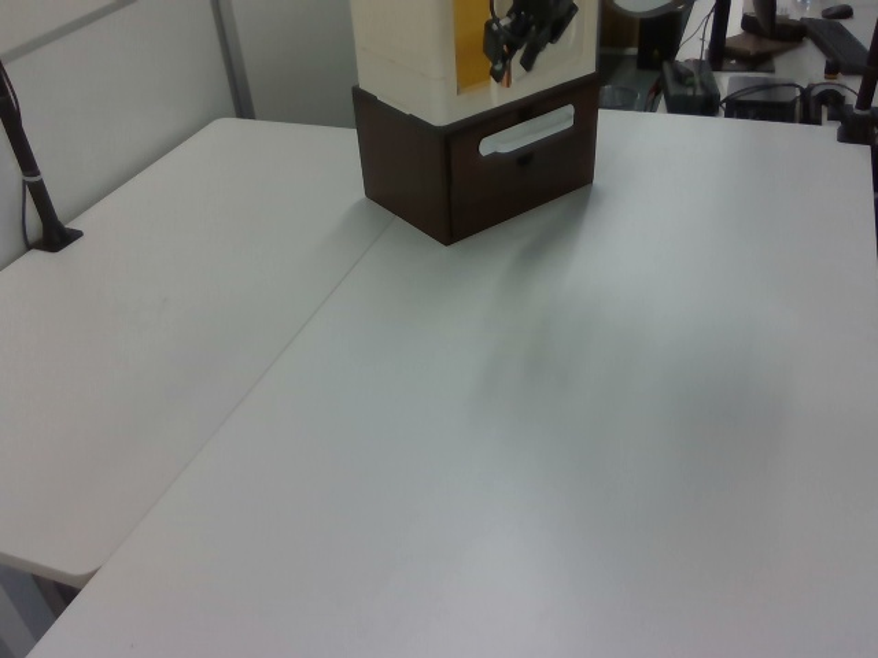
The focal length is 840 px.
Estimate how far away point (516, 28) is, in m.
1.06
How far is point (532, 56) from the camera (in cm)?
114.7
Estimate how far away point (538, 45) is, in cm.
112.8
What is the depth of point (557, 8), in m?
1.02
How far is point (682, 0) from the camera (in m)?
0.87
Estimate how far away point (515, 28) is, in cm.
105.6
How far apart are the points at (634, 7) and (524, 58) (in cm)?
30.3
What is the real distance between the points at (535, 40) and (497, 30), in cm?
10.6
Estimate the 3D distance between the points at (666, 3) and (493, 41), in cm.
26.2
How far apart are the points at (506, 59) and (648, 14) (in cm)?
25.6
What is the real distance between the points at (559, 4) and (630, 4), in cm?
16.5
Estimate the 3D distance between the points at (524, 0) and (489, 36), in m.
0.07
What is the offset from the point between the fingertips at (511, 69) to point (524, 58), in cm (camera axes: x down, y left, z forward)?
-1.6, -1.9, 0.2
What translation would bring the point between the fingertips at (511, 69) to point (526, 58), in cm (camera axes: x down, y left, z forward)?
-1.5, -2.1, 0.0
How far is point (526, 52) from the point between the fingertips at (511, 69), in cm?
3.0
